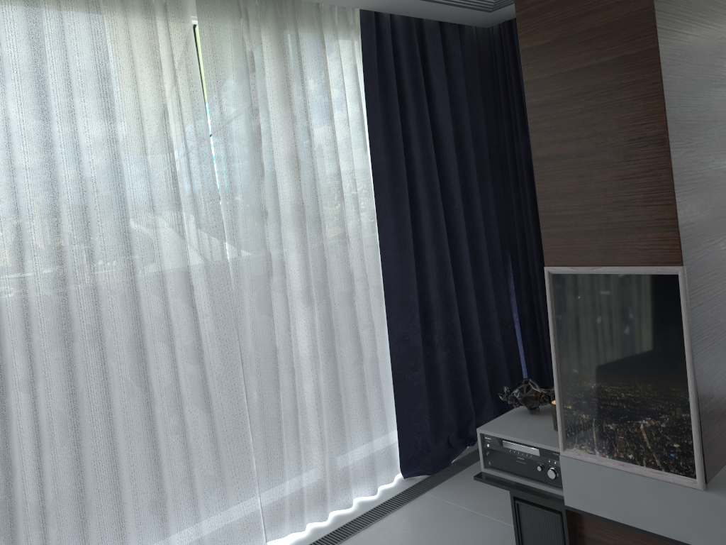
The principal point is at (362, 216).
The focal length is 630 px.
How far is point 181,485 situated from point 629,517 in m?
1.73

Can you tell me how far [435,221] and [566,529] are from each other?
1.78 meters

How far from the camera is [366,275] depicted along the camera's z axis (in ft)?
10.9

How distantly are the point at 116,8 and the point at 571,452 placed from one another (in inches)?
97.6

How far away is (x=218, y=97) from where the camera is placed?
282 centimetres

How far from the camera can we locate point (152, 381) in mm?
2516

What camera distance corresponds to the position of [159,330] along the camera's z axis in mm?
2591

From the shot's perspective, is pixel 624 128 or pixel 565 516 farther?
pixel 565 516

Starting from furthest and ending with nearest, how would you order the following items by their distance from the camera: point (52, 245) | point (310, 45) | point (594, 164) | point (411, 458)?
point (411, 458), point (310, 45), point (52, 245), point (594, 164)

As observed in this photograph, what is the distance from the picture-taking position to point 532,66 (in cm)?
230

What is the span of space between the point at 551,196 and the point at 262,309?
1.39 m

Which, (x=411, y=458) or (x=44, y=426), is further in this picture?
(x=411, y=458)

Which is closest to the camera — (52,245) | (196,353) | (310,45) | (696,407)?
(696,407)

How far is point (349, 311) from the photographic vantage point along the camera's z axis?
3.22 m

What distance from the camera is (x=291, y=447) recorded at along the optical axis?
9.75 ft

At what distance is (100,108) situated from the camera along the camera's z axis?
8.04 ft

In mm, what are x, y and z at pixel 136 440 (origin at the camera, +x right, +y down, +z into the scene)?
(-905, 893, 2502)

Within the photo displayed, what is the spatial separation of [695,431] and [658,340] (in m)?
0.29

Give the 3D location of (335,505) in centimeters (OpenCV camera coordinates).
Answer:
(-14, 144, 313)

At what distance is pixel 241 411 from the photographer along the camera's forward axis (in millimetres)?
2796

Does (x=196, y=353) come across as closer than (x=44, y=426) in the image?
No

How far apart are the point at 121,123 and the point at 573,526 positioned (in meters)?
2.37

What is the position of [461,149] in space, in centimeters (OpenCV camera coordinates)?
(61, -42, 391)
